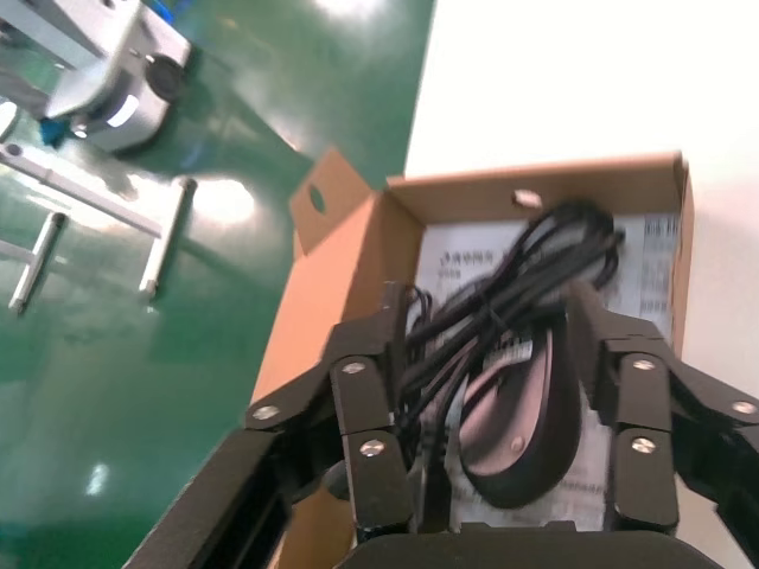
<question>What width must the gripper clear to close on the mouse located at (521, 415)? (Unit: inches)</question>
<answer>roughly 2.4 inches</answer>
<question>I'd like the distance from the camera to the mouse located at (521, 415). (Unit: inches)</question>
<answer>roughly 9.5 inches</answer>
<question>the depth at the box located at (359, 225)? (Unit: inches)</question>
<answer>roughly 13.2 inches</answer>
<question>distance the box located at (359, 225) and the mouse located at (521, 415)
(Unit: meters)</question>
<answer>roughly 0.166 meters</answer>
